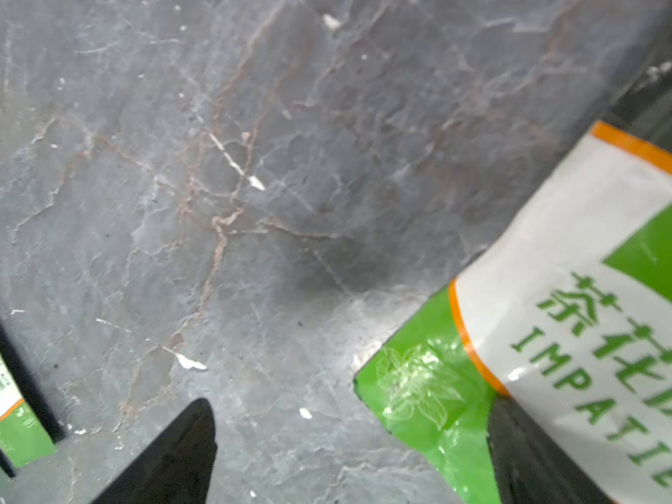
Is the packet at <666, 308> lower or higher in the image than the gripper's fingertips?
higher
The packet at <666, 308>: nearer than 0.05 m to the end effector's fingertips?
no
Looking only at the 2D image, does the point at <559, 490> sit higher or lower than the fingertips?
lower
